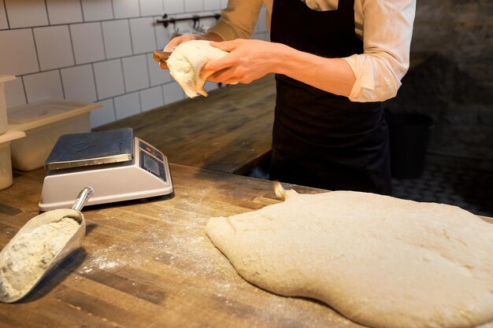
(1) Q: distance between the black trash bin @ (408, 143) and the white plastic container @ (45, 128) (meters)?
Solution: My estimate is 2.059 meters.
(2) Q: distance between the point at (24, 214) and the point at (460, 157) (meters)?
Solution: My estimate is 2.676 meters.
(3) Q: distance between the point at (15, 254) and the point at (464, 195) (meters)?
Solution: My estimate is 2.496 meters.
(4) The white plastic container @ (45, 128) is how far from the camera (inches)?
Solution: About 79.4 inches from the camera.
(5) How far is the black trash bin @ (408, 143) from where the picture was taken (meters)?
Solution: The depth is 3.475 meters.
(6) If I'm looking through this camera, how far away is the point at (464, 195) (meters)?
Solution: The camera is 3.363 meters from the point at (464, 195).
